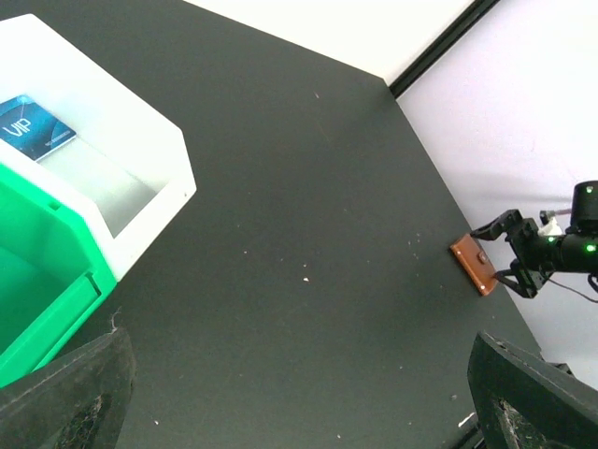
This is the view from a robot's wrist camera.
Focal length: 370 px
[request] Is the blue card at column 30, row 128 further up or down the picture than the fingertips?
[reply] up
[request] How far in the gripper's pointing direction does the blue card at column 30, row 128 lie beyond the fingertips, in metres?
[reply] roughly 0.236 m
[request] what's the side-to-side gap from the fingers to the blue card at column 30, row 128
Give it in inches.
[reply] left 9.1 in
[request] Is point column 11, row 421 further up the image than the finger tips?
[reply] no
